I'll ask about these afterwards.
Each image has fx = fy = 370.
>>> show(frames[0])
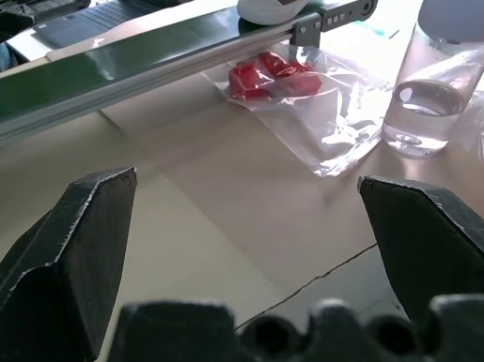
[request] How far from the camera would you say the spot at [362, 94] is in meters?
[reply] It's about 0.423 meters away.
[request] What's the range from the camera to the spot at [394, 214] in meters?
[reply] Close to 0.087 meters.
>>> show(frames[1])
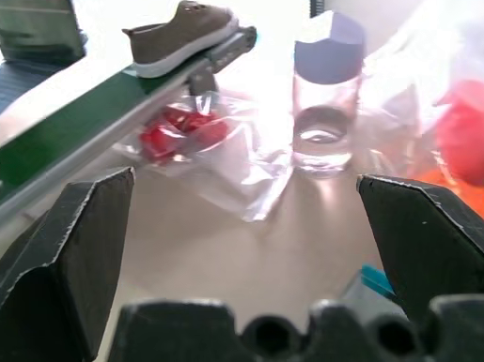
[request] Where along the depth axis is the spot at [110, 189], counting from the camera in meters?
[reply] That's 0.083 meters.
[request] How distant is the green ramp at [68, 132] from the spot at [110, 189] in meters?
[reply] Roughly 0.335 meters.
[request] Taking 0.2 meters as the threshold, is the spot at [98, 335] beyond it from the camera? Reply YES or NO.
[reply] NO
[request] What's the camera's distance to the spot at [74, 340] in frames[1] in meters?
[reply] Roughly 0.065 meters.
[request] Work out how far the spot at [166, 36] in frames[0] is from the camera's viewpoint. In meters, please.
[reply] Roughly 0.403 meters.
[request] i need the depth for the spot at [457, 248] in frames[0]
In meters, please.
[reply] Approximately 0.067 meters.
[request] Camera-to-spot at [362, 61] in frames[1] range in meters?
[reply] 0.311 meters or so.
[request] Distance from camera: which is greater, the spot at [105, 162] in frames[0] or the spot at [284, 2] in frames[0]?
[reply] It would be the spot at [284, 2] in frames[0].
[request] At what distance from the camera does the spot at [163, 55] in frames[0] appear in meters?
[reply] Looks like 0.373 meters.
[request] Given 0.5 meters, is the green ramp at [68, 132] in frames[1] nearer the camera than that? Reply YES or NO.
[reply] YES
